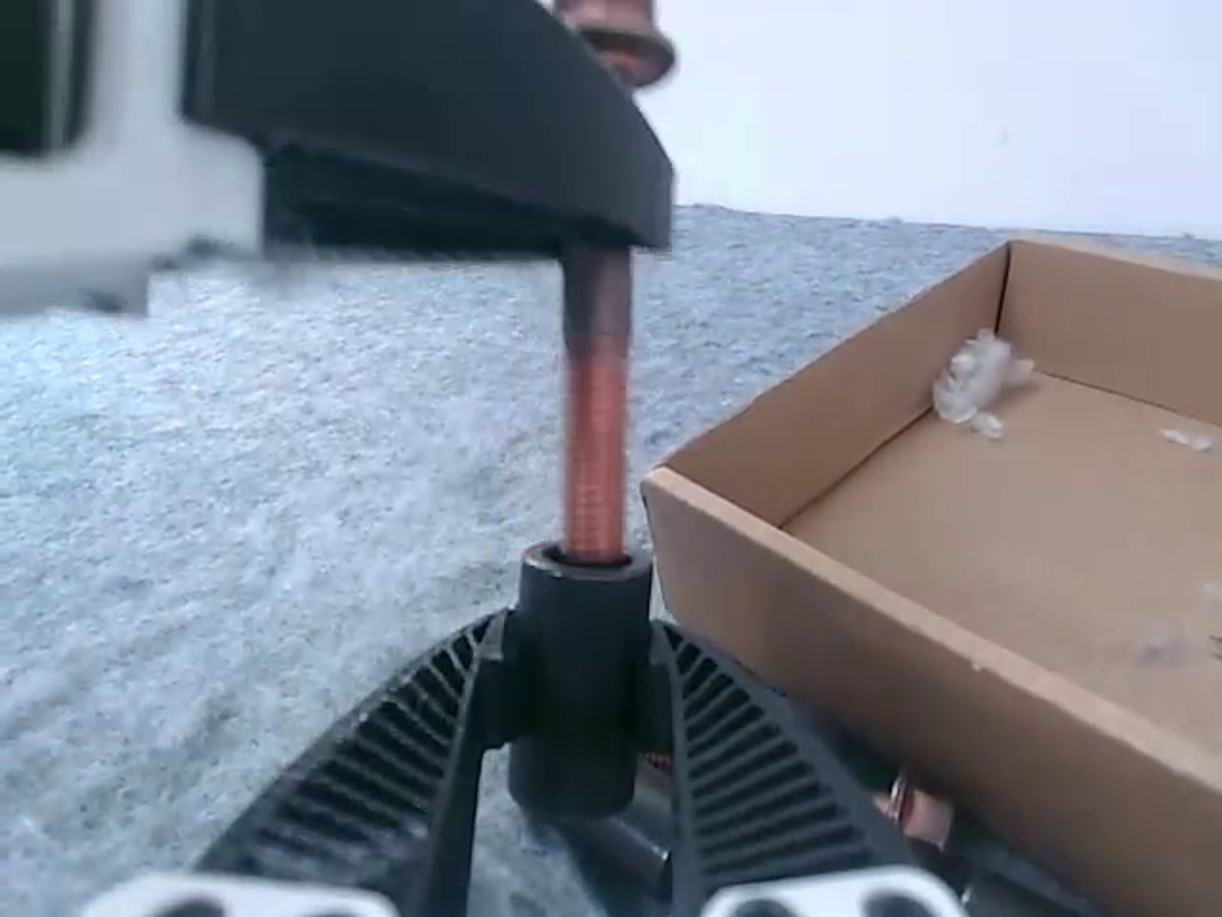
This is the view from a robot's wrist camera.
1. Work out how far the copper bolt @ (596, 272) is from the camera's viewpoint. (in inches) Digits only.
4.1
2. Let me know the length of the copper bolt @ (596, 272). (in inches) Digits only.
1.6
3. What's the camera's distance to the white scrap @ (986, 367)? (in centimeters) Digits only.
25.1
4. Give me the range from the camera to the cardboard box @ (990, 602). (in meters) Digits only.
0.189
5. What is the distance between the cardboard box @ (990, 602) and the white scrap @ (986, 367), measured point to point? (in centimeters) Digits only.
8.8
